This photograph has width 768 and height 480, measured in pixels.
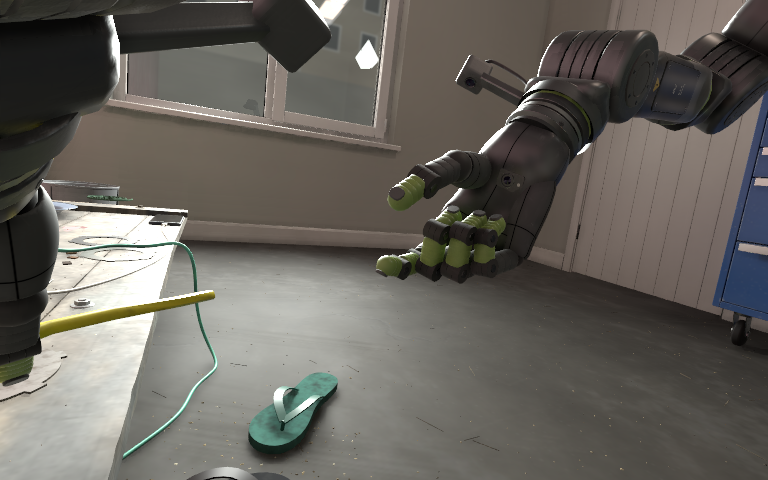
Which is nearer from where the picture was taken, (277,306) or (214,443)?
(214,443)

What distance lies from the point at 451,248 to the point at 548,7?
305.4cm

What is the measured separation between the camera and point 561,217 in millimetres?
2489

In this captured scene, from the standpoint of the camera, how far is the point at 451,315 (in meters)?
1.303

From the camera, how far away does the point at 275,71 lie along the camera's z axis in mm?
2136

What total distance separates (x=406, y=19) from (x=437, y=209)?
3.769 feet

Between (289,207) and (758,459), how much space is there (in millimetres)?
2010

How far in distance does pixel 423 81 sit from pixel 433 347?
73.07 inches

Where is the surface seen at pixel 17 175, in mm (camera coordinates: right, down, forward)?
(-86, -15, 92)

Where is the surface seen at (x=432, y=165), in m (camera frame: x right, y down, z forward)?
(0.032, -0.049, 0.257)

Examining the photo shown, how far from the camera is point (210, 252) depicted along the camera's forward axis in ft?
5.905

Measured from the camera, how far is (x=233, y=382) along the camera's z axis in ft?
2.455

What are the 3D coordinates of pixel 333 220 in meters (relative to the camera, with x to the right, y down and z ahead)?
(-0.298, -0.115, 2.328)

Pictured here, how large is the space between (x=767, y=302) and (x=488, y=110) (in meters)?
1.824

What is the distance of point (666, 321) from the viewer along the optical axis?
5.060 feet

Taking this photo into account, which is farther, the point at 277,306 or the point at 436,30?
the point at 436,30

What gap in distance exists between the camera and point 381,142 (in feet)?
8.038

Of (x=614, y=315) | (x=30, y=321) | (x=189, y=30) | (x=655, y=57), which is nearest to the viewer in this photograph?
(x=189, y=30)

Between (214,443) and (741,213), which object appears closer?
(214,443)

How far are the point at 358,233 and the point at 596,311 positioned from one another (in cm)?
133.4

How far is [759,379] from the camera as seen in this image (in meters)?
1.067

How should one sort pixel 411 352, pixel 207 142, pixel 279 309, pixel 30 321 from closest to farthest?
1. pixel 30 321
2. pixel 411 352
3. pixel 279 309
4. pixel 207 142

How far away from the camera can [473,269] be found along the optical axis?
0.893 ft
